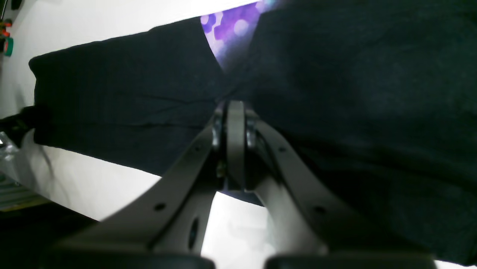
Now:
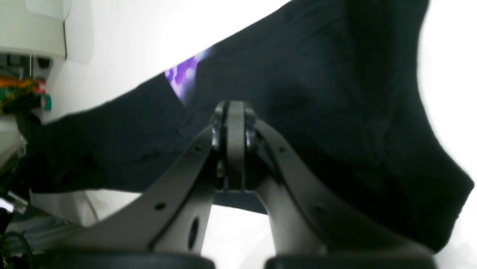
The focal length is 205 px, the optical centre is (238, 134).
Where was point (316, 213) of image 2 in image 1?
on the gripper
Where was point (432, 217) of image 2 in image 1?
out of view
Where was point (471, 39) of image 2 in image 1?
out of view
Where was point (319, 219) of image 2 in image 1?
on the gripper
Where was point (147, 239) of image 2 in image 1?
on the gripper
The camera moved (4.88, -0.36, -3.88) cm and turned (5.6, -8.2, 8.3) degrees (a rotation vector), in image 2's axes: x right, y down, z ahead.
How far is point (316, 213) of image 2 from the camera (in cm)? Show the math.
Match in image 1: it moves with the camera, so can't triangulate
Depth by eye ~ 5.6 cm
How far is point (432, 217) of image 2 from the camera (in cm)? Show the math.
Match in image 1: out of view, so can't triangulate
Depth by eye ~ 12.9 cm
